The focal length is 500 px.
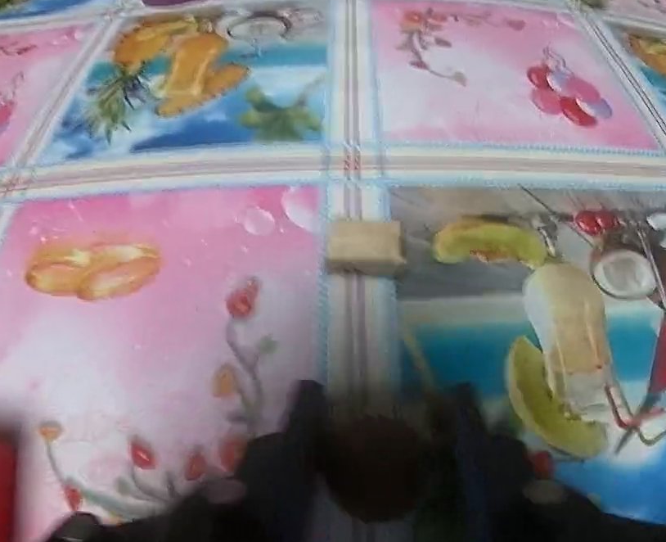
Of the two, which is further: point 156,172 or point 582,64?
point 582,64

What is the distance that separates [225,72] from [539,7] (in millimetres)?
190

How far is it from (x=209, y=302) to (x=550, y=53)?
0.205 meters

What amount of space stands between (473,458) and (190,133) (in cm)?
16.2

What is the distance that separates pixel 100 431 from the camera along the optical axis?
0.127 m

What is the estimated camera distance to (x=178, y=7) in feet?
0.853

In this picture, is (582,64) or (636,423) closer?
(636,423)

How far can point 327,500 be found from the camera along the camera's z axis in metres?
0.117

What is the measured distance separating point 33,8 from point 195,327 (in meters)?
0.297

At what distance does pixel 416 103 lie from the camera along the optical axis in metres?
0.198

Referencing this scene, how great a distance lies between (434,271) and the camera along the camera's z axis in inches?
6.01

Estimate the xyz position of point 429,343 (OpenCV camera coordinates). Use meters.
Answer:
(0.027, 0.021, 0.140)

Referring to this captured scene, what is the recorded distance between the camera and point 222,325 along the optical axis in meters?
0.145

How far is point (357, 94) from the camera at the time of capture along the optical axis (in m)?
0.203

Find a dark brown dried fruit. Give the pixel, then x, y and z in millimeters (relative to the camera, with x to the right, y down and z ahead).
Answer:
(375, 468), at (9, 42, 102)

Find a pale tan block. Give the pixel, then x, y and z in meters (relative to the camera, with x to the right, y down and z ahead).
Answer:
[364,245], at (0.009, -0.007, 0.138)

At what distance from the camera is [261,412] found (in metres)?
0.130

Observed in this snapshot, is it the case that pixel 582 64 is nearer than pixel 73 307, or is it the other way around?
pixel 73 307

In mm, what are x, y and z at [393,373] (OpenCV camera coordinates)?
(16, 28, 135)
